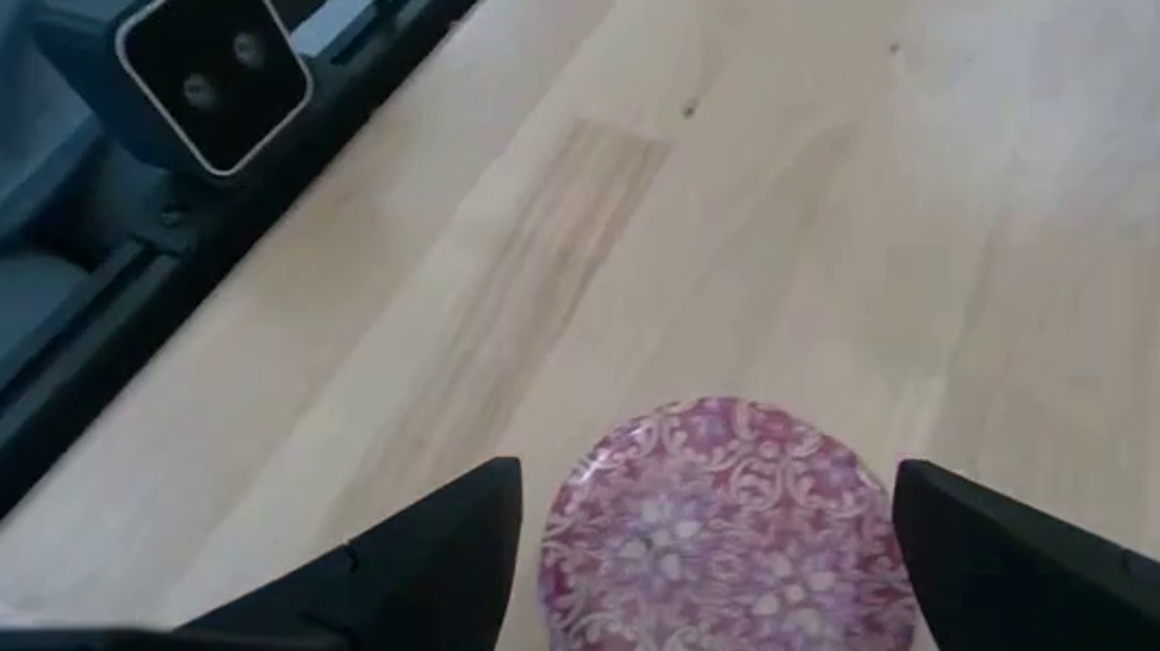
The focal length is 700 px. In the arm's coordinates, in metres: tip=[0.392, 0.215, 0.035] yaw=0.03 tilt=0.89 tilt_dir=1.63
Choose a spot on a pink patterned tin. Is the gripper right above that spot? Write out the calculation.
Pink patterned tin: at (719, 557)
Going straight down, the gripper lands at: (717, 490)
Gap right in the image ≈ 0.000 m
Gap up in the image ≈ -0.010 m
Image right, in the arm's axes = (cos(yaw), sin(yaw)) = (cos(0.03), sin(0.03)) = (1.000, 0.030)
Image up, in the arm's axes = (-sin(yaw), cos(yaw)) = (-0.030, 1.000)
Move = gap right · image right + gap up · image up = 0.000 · (1.000, 0.030) + (-0.010) · (-0.030, 1.000) = (0.000, -0.010) m
Goal = tip + move = (0.392, 0.215) + (0.000, -0.010) = (0.392, 0.205) m
Length of the move = √(0.000² + (-0.010)²) = 0.010 m
Lined up (within 0.02 m)? 0.010 < 0.02, so yes
